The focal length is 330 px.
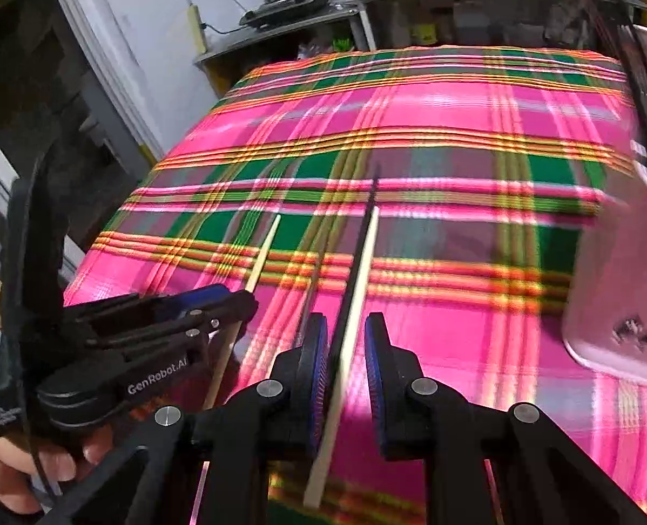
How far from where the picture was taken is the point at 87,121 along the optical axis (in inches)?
75.73

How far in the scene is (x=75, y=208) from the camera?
229.8 cm

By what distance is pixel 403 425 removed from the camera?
72 millimetres

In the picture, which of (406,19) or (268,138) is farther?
(406,19)

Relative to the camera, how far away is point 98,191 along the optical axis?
2253 mm

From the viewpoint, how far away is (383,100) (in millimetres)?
330

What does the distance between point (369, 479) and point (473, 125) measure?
0.925 feet

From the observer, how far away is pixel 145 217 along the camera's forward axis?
13.80 inches

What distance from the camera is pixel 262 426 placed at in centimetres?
7.0

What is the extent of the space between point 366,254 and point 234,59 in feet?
4.836

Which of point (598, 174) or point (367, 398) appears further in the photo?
point (598, 174)

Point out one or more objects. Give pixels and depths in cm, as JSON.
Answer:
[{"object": "wooden chopstick", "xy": [264, 253], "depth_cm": 24.9}]

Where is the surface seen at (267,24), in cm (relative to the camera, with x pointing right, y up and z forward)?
(-23.0, 91.1, 103.0)

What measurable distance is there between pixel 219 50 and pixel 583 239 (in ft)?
4.633

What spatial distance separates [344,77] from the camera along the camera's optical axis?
0.419 meters

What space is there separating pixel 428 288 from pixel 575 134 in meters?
0.210

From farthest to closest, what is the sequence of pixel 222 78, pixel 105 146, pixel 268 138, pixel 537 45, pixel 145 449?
1. pixel 105 146
2. pixel 222 78
3. pixel 537 45
4. pixel 268 138
5. pixel 145 449

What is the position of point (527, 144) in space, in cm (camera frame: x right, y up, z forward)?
(17.0, 9.7, 22.8)
